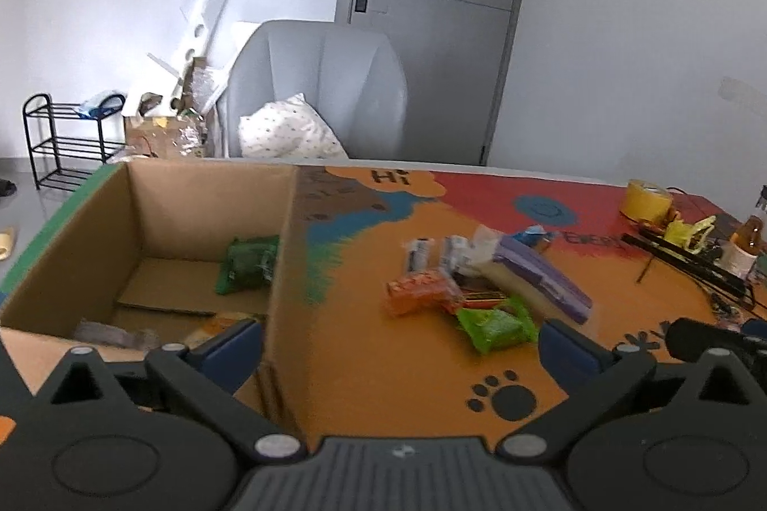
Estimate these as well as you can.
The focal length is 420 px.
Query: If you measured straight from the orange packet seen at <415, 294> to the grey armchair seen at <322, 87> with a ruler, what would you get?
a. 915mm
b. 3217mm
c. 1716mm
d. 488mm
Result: a
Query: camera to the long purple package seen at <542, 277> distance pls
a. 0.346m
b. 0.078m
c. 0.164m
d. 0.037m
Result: a
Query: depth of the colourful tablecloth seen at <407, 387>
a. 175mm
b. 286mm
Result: b
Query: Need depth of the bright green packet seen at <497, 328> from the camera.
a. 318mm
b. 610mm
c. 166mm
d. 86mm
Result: a
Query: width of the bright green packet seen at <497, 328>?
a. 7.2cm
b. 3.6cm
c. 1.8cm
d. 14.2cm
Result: b
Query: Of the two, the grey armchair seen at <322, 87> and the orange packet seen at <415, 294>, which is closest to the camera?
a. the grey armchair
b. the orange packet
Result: b
